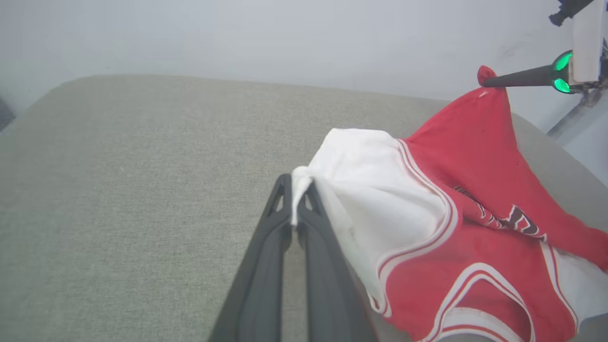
Tell me how far into the scene the surface at (60, 254) sits, measured from the camera.
Options: 19.6 cm | 42.5 cm | 91.9 cm | 198.8 cm
19.6 cm
What depth would a depth sensor at the camera report for the surface at (178, 283)?
Options: 19.8 cm | 90.2 cm | 42.3 cm
19.8 cm
What's nearer the camera in this picture, the surface at (306, 143) or the surface at (250, 99)?
Options: the surface at (306, 143) | the surface at (250, 99)
the surface at (306, 143)
In this photo, does the surface at (230, 238) lie less than 17 cm from the point the shot was taken from?
Options: No | Yes
No
